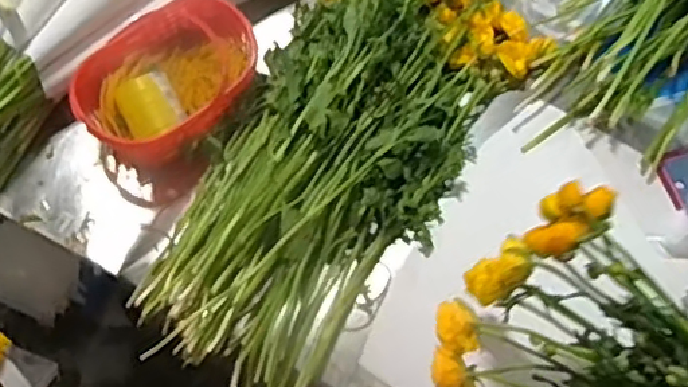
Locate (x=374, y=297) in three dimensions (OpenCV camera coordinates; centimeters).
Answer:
(3.1, 10.6, 77.4)

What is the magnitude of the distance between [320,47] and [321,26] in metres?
0.029

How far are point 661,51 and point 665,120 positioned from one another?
3.09 inches

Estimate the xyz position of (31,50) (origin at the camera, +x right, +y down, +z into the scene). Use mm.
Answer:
(-339, -156, 805)

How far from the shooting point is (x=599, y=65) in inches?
32.34

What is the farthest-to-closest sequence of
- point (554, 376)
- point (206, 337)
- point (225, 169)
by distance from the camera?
1. point (225, 169)
2. point (206, 337)
3. point (554, 376)

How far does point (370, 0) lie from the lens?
79.7cm

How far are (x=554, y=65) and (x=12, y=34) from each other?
59.9cm

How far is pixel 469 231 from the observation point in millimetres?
802

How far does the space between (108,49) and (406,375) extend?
468mm

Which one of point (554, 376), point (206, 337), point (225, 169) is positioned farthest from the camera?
point (225, 169)

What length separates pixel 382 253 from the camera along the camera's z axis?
0.789 metres

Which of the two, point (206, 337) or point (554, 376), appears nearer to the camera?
point (554, 376)

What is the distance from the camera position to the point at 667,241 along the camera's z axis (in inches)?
30.63

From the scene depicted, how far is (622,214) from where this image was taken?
814 millimetres

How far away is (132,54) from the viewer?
2.713 feet

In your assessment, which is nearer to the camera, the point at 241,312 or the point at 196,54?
the point at 241,312

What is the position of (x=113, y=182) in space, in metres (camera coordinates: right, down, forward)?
(-0.259, -0.014, 0.843)

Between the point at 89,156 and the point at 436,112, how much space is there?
39.7 centimetres

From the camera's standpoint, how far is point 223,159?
32.33 inches

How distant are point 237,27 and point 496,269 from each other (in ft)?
1.325

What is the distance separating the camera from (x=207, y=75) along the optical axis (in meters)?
0.843

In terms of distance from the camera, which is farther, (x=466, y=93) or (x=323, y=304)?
(x=466, y=93)
